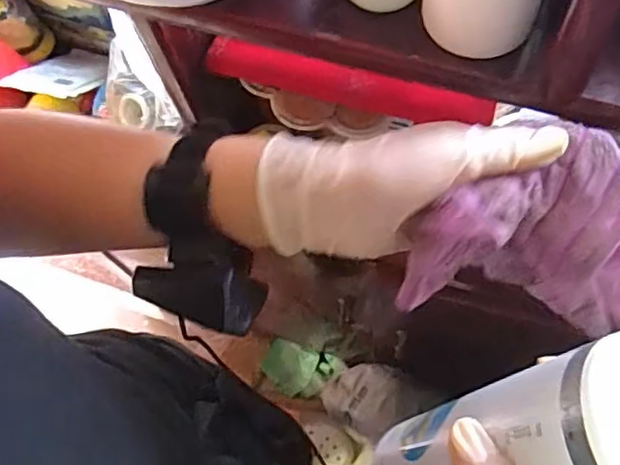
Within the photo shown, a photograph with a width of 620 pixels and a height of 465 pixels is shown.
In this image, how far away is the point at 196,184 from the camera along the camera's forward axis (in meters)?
0.321

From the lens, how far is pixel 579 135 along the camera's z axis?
28.5 cm

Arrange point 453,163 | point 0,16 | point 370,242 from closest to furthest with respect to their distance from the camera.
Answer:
point 453,163
point 370,242
point 0,16

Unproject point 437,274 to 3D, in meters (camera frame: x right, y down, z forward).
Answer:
(0.061, 0.019, 0.296)

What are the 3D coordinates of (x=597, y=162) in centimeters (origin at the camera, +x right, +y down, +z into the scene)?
(13.7, -3.4, 28.2)

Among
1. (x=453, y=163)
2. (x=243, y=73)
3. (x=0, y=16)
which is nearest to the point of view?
(x=453, y=163)

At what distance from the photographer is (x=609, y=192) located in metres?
0.282

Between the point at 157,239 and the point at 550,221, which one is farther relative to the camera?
the point at 157,239

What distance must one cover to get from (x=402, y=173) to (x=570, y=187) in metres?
0.086

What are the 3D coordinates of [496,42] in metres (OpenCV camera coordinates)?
(0.099, -0.101, 0.309)

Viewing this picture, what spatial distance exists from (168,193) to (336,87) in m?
0.164

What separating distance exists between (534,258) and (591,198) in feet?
0.136

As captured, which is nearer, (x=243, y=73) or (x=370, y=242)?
(x=370, y=242)

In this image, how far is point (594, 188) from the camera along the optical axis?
0.284m

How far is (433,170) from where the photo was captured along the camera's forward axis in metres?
0.276

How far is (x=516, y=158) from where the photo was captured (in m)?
0.277

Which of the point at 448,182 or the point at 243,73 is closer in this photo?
the point at 448,182

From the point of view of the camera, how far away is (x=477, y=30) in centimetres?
30.8

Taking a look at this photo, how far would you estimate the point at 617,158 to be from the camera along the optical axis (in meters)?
0.279

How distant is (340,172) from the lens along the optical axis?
28.4cm

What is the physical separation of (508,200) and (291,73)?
213 millimetres

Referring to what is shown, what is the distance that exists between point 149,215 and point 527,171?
19.1cm
